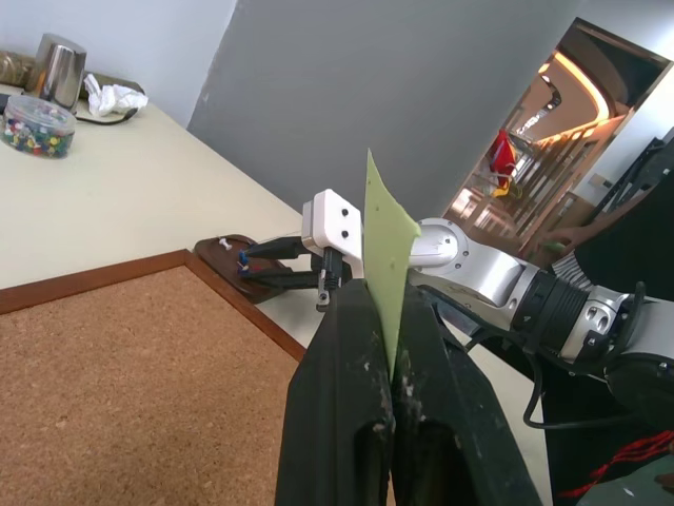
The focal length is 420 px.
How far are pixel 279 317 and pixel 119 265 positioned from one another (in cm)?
14.3

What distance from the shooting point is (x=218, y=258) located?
1.283 feet

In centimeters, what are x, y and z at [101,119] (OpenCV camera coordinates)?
(-32.2, -18.9, 56.0)

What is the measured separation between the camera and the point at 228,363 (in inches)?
11.38

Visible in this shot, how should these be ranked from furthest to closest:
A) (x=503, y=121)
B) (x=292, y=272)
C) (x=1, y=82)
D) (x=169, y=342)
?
(x=503, y=121) > (x=1, y=82) > (x=292, y=272) > (x=169, y=342)

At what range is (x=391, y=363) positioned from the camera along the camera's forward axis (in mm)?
66

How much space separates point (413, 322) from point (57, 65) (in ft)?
1.990

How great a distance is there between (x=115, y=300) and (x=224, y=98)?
0.655 m

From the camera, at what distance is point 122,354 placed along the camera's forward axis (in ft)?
0.825

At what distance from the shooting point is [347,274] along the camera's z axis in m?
0.345

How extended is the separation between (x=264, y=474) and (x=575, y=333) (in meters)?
0.226

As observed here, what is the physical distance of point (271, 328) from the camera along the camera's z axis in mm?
344

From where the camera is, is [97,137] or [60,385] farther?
[97,137]

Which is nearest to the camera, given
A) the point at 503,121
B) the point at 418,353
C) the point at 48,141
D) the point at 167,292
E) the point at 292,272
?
the point at 418,353

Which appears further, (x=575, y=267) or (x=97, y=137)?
(x=575, y=267)

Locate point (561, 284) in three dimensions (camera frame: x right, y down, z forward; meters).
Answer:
(0.165, 0.019, 0.304)

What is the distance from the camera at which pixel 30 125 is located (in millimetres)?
410

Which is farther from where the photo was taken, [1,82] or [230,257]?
[1,82]

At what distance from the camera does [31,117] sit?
40.9 centimetres

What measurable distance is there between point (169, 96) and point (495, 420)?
884mm

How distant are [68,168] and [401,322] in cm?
48.7

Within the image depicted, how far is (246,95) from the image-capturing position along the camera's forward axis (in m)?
0.823

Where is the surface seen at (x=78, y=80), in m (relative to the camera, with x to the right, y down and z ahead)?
(-0.330, -0.227, 0.523)
